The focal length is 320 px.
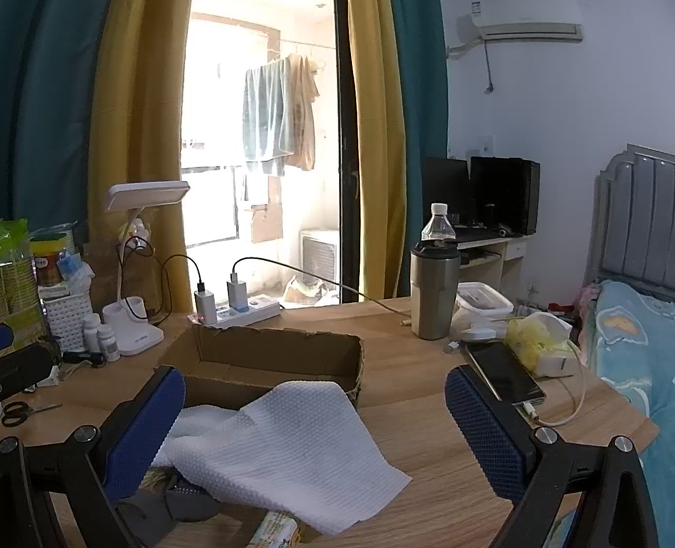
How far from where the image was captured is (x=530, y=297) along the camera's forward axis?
6.420 ft

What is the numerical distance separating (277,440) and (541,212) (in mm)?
2154

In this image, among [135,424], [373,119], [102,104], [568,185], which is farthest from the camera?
[568,185]

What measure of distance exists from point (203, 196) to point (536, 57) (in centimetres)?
256.9

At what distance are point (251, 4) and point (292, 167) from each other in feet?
5.213

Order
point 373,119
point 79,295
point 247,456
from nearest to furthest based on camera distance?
point 247,456
point 79,295
point 373,119

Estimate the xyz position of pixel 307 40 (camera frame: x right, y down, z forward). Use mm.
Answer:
(-186, -1738, 1910)

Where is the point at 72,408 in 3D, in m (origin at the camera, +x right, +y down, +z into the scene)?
(-0.374, 0.195, 0.310)

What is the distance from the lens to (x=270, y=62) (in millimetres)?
1627

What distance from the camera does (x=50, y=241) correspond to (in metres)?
0.378

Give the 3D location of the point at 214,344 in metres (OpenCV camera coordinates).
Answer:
(-0.187, 0.108, 0.457)

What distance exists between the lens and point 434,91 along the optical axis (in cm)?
152.1

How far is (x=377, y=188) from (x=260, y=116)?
1.074 m

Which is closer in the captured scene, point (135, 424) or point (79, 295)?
point (135, 424)

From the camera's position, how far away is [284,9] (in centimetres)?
197.9

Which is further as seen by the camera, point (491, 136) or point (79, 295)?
point (491, 136)

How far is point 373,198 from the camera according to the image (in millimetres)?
1153

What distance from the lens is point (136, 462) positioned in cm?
6.4

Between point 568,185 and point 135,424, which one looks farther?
point 568,185

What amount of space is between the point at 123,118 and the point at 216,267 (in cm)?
181.8

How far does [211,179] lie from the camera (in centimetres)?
206.8

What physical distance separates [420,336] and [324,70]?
177.9 centimetres

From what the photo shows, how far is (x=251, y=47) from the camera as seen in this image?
6.095 ft
